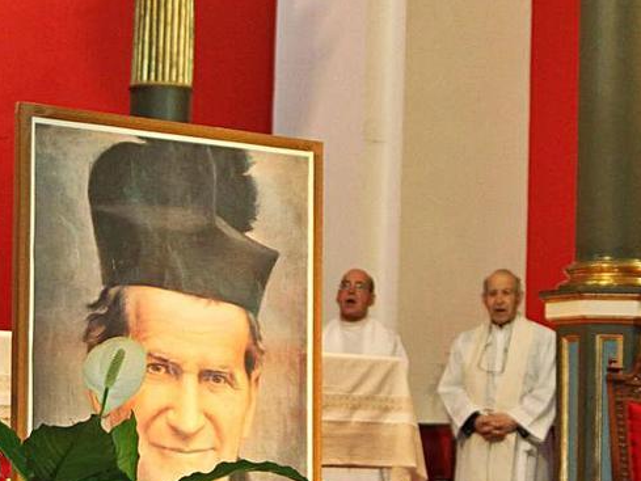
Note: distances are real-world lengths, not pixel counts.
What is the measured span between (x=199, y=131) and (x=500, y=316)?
4.99m

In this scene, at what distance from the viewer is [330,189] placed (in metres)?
10.2

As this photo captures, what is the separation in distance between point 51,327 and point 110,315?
0.49 ft

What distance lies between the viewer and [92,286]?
4153 mm

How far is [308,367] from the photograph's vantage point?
4.45m

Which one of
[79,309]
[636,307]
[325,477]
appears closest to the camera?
[79,309]

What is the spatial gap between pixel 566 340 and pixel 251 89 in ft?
12.1

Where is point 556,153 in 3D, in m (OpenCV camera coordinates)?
(1.22, -0.45, 10.18)

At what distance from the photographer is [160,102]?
867cm

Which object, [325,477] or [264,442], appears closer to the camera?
[264,442]

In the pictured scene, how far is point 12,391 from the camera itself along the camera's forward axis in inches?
156

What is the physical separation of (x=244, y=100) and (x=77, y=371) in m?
6.25

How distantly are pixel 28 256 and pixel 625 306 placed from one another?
129 inches

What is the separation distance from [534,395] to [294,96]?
2371mm

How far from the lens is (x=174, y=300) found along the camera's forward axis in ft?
14.0

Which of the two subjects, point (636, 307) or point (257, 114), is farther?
point (257, 114)

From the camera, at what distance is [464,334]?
30.4 ft

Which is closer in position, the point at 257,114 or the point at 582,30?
the point at 582,30

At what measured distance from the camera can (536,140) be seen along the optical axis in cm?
1026

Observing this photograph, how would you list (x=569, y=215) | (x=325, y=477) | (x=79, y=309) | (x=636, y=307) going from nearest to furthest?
(x=79, y=309) < (x=636, y=307) < (x=325, y=477) < (x=569, y=215)

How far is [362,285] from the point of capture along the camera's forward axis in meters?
9.28

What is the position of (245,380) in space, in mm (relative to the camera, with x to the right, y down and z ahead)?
(-165, 309, 4334)

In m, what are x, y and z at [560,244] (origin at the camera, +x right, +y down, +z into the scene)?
(1.23, 0.02, 10.12)
